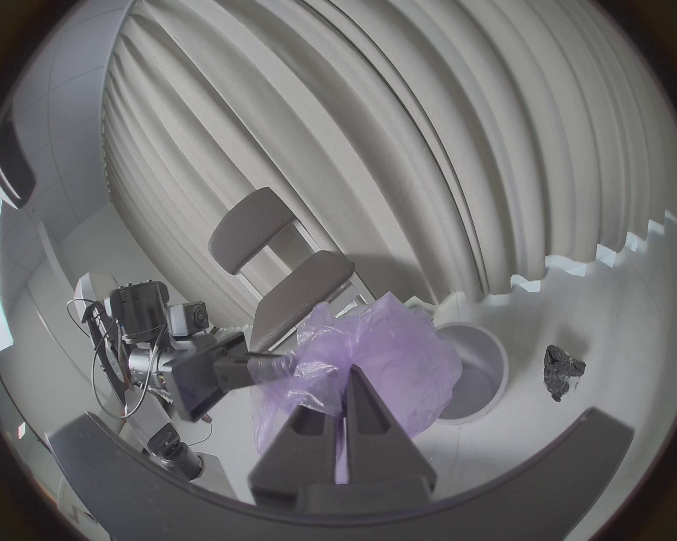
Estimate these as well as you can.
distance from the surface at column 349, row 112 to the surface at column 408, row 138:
7 inches
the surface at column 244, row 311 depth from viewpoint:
61 inches
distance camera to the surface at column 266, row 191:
27 inches
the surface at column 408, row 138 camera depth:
14 inches
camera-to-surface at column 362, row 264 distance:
28 inches
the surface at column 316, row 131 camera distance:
19 inches
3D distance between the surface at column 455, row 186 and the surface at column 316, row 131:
17 inches
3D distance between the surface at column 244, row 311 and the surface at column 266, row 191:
49 inches
